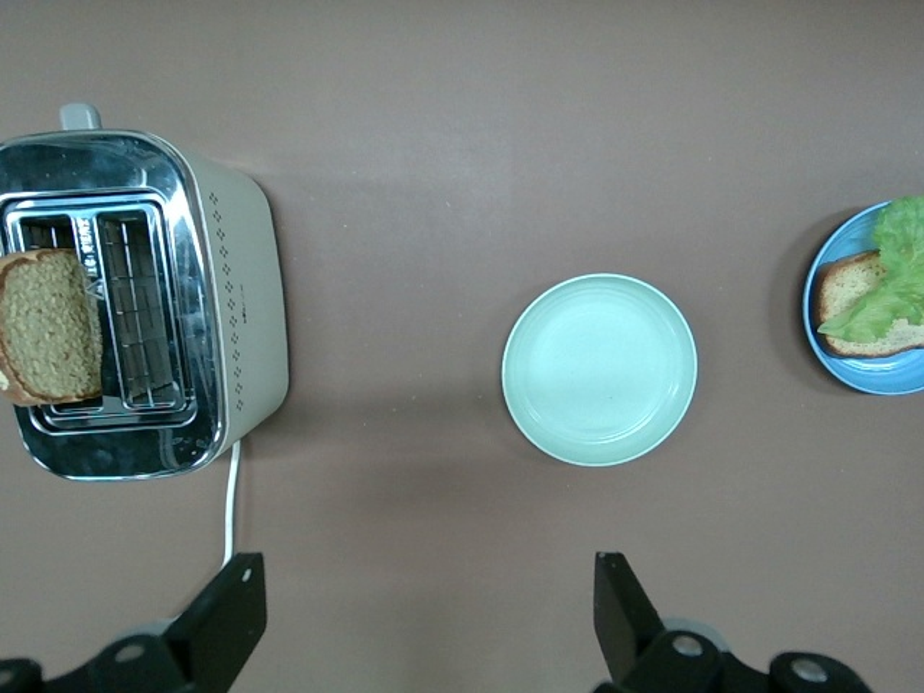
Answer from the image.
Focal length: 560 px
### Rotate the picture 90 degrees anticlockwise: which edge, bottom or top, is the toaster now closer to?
Bottom

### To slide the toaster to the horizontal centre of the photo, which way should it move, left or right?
Right

